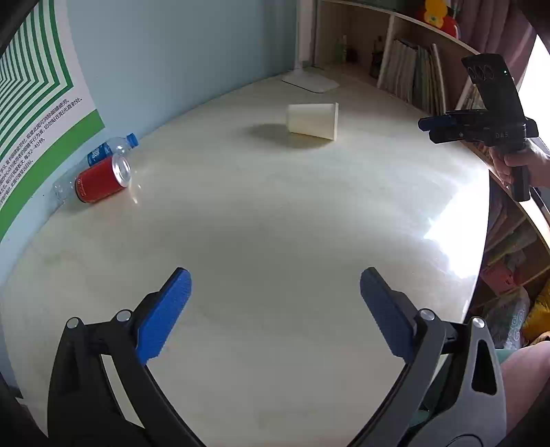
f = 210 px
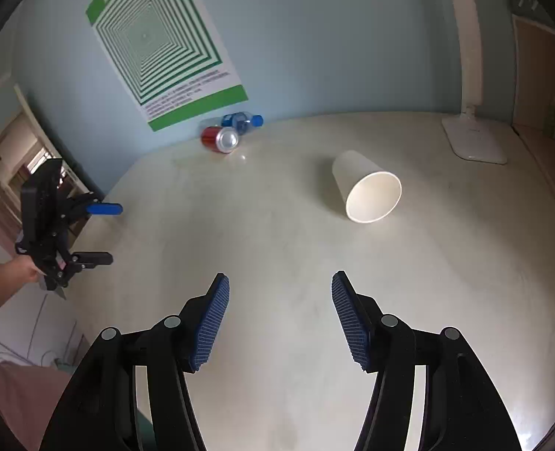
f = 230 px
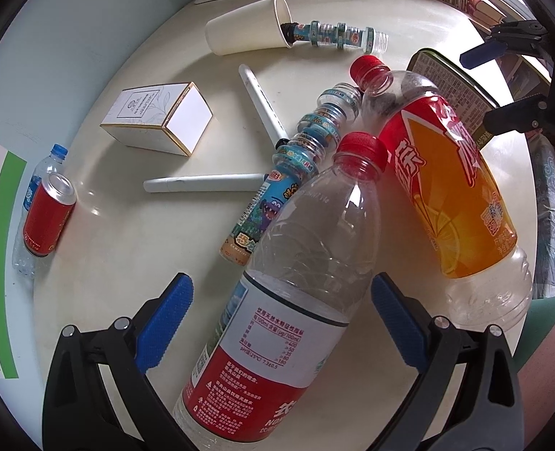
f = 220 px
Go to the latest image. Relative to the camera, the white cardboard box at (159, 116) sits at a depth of 14 cm.
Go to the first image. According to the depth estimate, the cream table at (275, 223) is 27 cm from the camera.
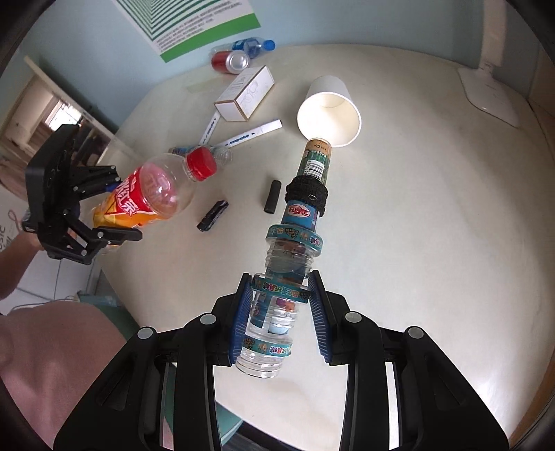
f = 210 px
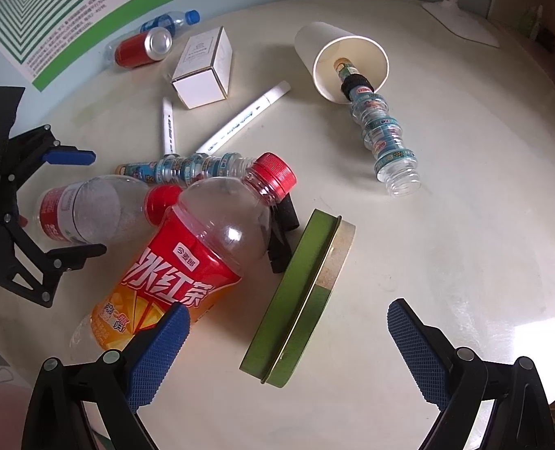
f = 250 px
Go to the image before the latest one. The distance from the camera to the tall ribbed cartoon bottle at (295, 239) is 10 cm.
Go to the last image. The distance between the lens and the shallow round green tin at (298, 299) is 11 cm.
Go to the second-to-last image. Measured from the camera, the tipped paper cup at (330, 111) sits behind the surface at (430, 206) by 7 cm.
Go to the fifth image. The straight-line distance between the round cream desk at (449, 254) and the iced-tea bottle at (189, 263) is 17 cm.
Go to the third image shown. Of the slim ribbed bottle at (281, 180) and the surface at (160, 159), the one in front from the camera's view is the slim ribbed bottle at (281, 180).
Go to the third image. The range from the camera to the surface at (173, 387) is 14 cm.
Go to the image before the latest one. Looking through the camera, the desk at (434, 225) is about 16 cm away.
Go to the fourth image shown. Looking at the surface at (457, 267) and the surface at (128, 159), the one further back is the surface at (128, 159).
